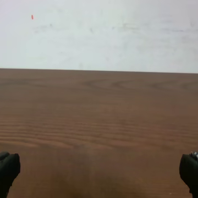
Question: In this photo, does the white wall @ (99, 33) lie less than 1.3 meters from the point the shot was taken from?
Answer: Yes.

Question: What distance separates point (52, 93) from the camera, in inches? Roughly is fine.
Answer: 19 inches.

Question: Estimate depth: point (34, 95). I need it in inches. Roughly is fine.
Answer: 18 inches.

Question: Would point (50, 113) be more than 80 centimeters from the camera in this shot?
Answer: No.

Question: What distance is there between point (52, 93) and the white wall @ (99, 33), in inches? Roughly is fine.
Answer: 9 inches.

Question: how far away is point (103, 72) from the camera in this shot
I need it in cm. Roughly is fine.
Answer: 60 centimeters.

